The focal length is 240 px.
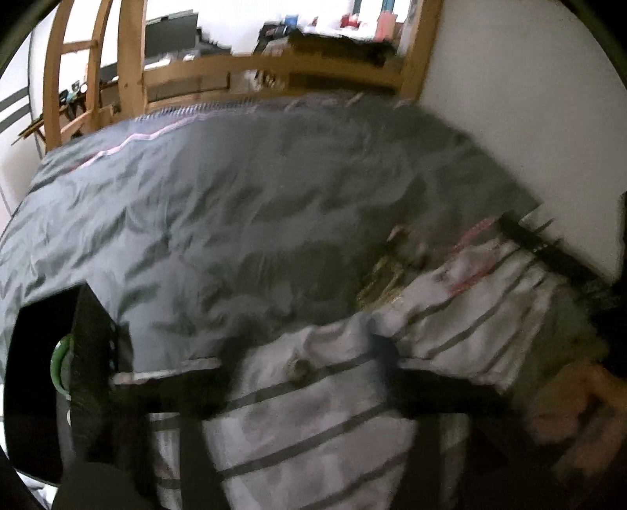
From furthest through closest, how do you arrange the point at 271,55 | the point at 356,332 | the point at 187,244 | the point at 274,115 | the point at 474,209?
1. the point at 271,55
2. the point at 274,115
3. the point at 474,209
4. the point at 187,244
5. the point at 356,332

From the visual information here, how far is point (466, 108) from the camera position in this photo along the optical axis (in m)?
0.630

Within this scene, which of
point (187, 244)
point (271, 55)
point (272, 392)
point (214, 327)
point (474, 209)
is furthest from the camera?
point (271, 55)

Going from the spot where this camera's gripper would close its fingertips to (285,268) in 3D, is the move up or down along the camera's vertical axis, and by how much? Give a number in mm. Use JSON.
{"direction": "up", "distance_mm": 28}

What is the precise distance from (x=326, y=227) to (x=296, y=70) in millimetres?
740

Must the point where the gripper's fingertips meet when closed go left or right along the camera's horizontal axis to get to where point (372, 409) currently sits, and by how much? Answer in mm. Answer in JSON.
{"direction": "right", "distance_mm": 54}

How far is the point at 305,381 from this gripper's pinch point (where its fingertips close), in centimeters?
8.6

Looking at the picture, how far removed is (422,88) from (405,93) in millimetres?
92

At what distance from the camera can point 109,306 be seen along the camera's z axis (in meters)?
0.180

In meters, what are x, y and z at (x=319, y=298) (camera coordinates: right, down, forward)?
(0.008, 0.038, 0.241)

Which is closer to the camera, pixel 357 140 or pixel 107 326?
pixel 107 326

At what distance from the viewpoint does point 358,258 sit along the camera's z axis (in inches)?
10.55

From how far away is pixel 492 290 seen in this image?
0.869 ft

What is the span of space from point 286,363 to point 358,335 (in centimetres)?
7.7

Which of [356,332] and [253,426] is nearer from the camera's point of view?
[253,426]

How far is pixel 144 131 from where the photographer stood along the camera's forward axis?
1.299 ft

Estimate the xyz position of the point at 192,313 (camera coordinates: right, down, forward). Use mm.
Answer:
(-110, 48, 201)

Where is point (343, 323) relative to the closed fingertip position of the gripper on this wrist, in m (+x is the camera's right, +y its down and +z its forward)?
(0.032, 0.026, 0.102)

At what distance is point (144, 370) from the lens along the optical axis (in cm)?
15.6

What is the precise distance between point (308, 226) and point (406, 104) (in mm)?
574

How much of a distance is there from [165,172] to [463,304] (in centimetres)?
46.1

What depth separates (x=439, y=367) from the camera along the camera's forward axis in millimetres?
201

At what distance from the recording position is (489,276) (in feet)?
0.936

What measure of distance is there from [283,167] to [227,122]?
0.646 feet

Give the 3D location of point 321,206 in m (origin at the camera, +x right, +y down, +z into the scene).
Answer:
(0.013, -0.074, 0.325)

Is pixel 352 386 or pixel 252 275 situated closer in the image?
pixel 352 386

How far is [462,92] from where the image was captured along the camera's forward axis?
24.23 inches
